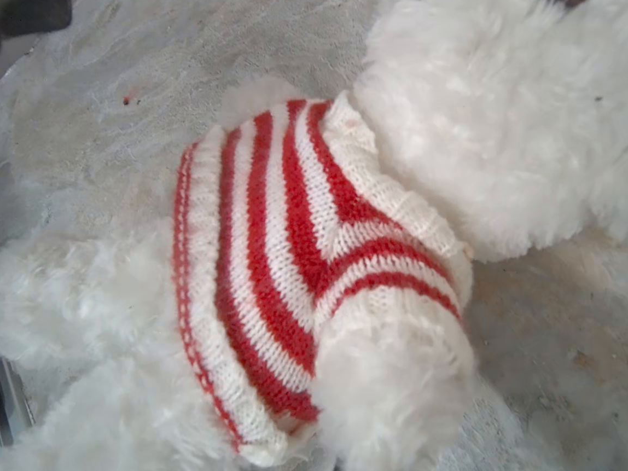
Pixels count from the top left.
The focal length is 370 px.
[request] From this vantage point, how far off is pixel [4, 297]? Report lengths in cm.
[reply] 14.7
[request] What's the depth to pixel [142, 275]? Report lengths in cm.
[reply] 14.1
[request] How far off is pixel [116, 45] from whoever took this picture? Report lengths in cm.
[reply] 39.0
[request] By how much does the camera's distance to pixel [111, 100] exceed its distance to pixel [502, 47]? Report lengths in cm.
[reply] 25.7
[request] Is pixel [278, 28] nearer the camera than pixel [506, 255] is? Return a boolean.
[reply] false
[request] Estimate, in the real 3D scene, the distance from pixel [278, 28] to pixel [4, 297]. Report lengths in cm.
[reply] 24.6
[request] Say how far pixel [502, 47] is from pixel [506, 255]. Report lengths in cm.
[reply] 6.5
